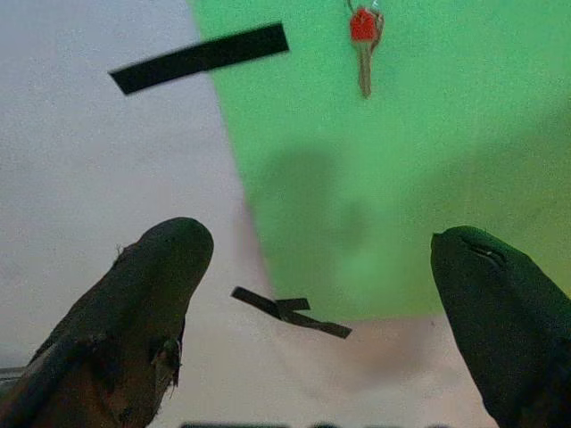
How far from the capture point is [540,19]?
0.638 ft

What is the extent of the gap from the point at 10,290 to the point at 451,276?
39.7 cm

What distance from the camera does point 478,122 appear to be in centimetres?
22.8

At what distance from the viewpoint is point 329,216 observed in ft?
0.899

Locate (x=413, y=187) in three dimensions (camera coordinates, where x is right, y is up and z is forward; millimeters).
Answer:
(91, 19, 257)

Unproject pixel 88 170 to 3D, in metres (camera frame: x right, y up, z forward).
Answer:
(-0.146, 0.032, 0.263)

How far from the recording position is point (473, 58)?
20.7 centimetres

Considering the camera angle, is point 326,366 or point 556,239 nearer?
point 556,239

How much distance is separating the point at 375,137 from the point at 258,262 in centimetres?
14.1

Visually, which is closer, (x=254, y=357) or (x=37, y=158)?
(x=37, y=158)

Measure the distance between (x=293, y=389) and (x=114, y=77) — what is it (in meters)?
0.362

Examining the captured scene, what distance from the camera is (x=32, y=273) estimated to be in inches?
12.82

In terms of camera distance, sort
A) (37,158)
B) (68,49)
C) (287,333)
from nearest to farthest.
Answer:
(68,49) → (37,158) → (287,333)

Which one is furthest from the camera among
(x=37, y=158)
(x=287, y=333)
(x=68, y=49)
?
(x=287, y=333)

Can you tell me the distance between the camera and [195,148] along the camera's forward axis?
0.818ft

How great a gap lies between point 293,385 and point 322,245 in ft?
0.679

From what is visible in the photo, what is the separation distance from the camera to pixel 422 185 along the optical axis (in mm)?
255

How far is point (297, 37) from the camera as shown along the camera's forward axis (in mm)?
206

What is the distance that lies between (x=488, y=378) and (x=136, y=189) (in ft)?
0.844

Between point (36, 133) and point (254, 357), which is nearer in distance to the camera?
point (36, 133)

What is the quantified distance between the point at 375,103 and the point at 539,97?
0.100m

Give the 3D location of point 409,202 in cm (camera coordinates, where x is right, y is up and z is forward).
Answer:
(9.0, 0.9, 26.4)

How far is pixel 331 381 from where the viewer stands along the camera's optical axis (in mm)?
399
